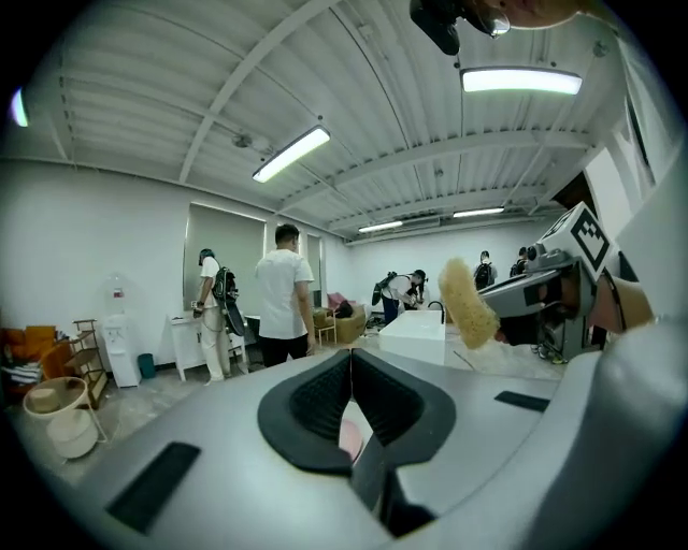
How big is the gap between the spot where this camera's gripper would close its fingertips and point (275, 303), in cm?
104.2

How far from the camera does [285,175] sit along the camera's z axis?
2.190 m

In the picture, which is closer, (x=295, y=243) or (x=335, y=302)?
(x=295, y=243)

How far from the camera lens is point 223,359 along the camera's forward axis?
5.029 feet

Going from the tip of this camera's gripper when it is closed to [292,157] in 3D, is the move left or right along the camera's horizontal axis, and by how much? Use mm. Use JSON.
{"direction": "left", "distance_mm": 548}

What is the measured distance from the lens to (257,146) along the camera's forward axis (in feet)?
4.016

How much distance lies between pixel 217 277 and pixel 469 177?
155.00 inches

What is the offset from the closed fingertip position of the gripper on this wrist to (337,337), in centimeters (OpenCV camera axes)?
(-15.8, 116.1, 275.0)

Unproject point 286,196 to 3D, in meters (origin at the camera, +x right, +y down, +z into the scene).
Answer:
(-1.109, -1.442, 2.808)

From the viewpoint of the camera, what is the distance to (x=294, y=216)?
11.014 feet

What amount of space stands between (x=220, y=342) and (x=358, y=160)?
9.499 ft

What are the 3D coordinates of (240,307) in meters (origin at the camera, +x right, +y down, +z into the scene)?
(-1.872, 0.639, 2.572)

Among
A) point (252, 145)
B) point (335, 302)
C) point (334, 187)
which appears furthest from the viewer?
point (335, 302)

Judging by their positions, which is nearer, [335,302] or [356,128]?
[356,128]

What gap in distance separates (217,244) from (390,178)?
3.062 m

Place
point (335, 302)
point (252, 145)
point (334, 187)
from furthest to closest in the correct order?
point (335, 302), point (334, 187), point (252, 145)

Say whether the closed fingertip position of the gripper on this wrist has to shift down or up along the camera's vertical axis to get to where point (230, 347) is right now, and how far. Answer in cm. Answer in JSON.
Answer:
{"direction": "down", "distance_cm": 98.7}

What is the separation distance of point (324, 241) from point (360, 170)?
9.010 ft

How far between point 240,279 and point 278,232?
2053 mm

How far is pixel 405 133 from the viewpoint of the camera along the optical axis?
1.443 metres

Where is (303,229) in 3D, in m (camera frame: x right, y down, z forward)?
(-1.048, -1.084, 3.961)

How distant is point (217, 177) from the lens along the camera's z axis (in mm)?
1874

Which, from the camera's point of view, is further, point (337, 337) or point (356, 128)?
point (337, 337)

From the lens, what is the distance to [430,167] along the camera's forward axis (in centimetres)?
203.1

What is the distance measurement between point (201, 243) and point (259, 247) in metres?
1.102

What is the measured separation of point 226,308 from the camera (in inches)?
59.26

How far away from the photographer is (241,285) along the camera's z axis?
262.8 centimetres
